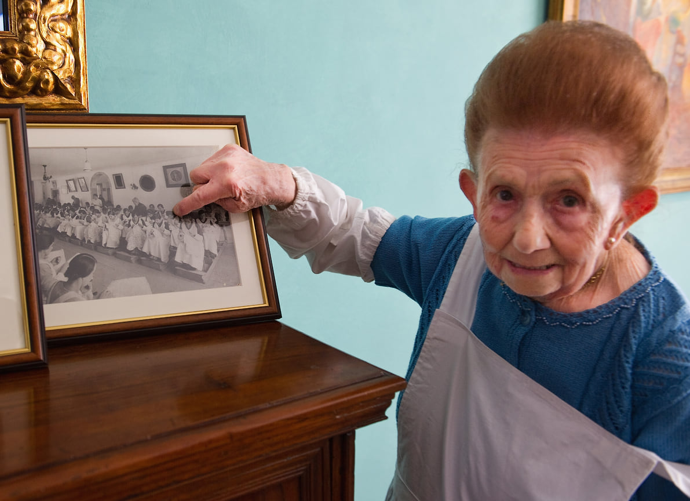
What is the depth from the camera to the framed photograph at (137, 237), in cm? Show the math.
Edges: (33, 226), (264, 227)
Real span across the line of sight ≈ 30.1 cm
Apparent span = √((264 − 33)² + (227 − 226)²) = 231 px
Focal length ≈ 550 px
Distance = focal length × real span ÷ apparent span = 550 × 30.1 ÷ 231 = 71.7 cm
